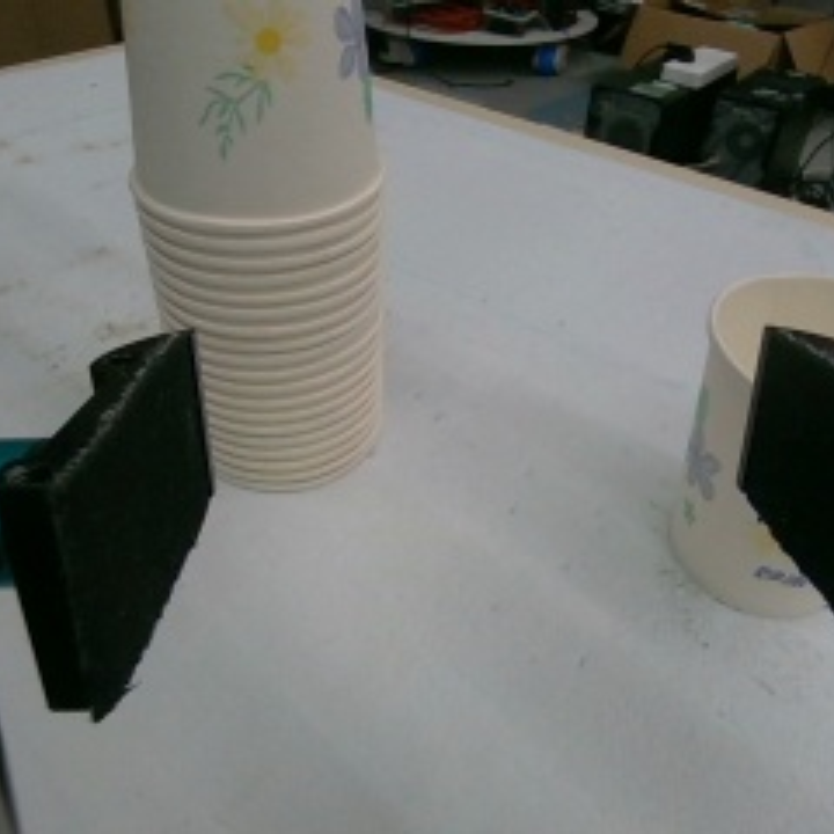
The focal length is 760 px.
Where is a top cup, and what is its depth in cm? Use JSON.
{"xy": [244, 67], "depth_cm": 17.3}
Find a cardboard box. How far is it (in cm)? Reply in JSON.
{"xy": [776, 36], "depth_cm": 218.5}
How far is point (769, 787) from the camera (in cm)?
18.5
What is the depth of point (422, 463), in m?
0.268
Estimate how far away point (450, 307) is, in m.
0.347
